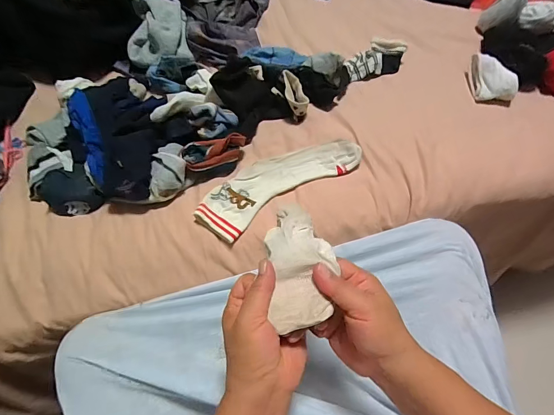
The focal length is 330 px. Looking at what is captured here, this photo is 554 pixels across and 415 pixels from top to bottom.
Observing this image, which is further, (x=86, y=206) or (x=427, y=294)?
(x=86, y=206)

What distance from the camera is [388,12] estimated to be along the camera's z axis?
0.717 metres

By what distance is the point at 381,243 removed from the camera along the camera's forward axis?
481 millimetres

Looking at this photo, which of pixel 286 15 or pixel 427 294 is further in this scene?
pixel 286 15

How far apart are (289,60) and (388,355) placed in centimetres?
54.0

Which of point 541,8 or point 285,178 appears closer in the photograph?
point 285,178

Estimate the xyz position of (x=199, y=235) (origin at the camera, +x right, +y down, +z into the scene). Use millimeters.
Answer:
(-113, 41, 487)

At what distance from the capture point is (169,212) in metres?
0.505

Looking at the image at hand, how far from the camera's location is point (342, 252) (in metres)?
0.490

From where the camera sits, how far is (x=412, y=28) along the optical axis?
2.245 feet

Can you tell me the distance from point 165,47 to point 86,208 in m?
0.340

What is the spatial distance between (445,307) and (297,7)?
0.686 metres

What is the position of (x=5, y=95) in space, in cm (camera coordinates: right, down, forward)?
(-53.7, -22.3, 66.5)

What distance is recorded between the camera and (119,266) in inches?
18.85

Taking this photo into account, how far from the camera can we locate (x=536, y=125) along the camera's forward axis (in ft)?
1.740

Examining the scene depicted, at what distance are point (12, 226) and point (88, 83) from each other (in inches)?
11.71

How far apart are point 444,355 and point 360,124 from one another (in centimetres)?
36.2

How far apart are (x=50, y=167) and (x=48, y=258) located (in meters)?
0.141

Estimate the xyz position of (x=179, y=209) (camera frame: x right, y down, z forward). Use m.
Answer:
(-0.148, 0.003, 0.506)

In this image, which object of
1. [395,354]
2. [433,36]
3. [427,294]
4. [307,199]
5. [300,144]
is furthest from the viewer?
[433,36]

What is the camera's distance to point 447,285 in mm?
435

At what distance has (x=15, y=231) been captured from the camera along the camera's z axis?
51.1cm

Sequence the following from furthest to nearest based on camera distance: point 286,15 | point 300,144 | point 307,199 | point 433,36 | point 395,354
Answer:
1. point 286,15
2. point 433,36
3. point 300,144
4. point 307,199
5. point 395,354
